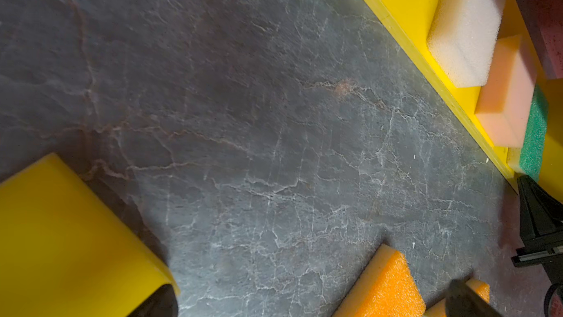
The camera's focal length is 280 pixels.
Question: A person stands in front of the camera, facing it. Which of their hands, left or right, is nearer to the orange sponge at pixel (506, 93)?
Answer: left

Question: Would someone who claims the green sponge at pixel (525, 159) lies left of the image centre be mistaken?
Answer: yes

